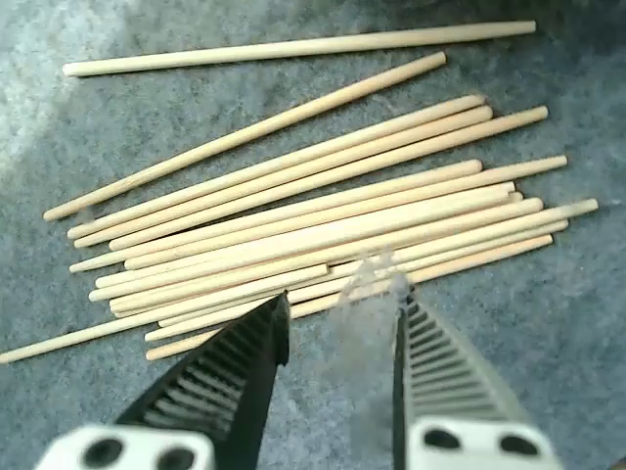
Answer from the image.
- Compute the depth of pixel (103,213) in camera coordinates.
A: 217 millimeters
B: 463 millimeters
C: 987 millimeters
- A
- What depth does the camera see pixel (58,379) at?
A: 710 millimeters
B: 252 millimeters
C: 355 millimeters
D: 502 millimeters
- B
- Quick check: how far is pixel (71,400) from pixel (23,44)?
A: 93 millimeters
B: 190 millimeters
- B
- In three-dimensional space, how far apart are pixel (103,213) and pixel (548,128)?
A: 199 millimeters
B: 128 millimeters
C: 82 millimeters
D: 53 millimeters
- A
